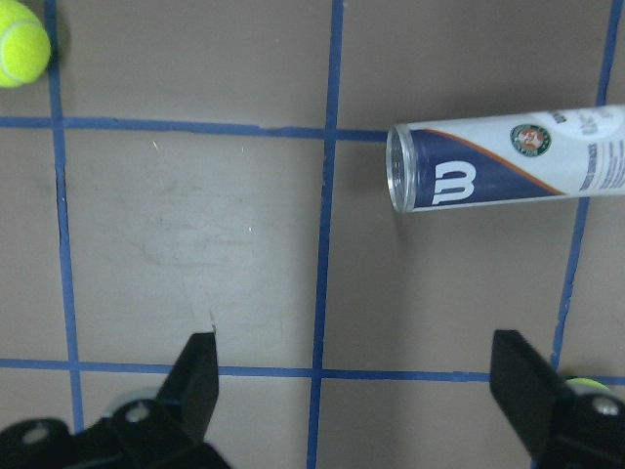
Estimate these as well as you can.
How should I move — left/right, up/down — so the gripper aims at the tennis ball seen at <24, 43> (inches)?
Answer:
Just 9.5 inches to the left and 5.5 inches up.
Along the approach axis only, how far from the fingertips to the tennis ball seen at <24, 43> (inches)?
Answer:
About 8.4 inches, forward only.
